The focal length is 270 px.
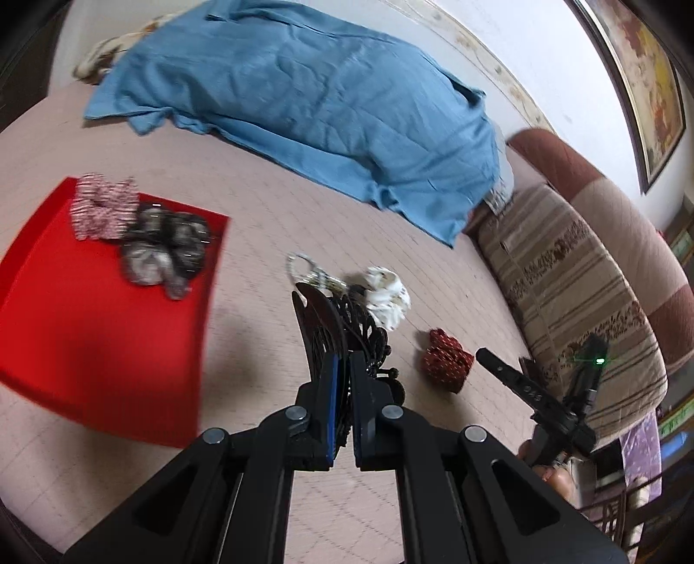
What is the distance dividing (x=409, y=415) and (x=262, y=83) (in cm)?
55.7

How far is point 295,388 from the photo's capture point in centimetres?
23.5

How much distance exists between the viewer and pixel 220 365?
21.0 cm

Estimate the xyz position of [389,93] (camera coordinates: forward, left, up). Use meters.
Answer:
(0.437, -0.094, 0.411)

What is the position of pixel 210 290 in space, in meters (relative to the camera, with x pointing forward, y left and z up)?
(0.217, 0.120, 0.001)

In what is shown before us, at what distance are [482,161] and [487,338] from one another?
0.458 meters

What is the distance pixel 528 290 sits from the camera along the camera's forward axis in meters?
0.603

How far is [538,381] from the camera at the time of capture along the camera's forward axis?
1.574 feet

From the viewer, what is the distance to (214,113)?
397 mm

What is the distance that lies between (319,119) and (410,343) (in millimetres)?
445

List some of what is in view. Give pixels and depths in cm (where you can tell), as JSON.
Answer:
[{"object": "red dotted scrunchie", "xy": [447, 358], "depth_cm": 33.2}, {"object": "white scrunchie", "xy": [388, 297], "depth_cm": 31.7}, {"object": "red tray", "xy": [109, 339]}, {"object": "black hair clip", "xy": [334, 321], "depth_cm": 13.0}, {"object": "bead bracelets", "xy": [310, 271]}, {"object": "pink quilted bed", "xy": [269, 208], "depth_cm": 37.0}]

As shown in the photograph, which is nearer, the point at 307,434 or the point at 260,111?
the point at 307,434

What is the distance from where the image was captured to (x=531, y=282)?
599 millimetres

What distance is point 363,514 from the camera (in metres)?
0.180

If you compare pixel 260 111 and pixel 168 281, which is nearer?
pixel 168 281

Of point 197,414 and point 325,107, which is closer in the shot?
point 197,414

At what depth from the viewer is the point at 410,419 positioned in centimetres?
6.9

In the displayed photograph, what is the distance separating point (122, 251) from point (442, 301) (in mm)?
481
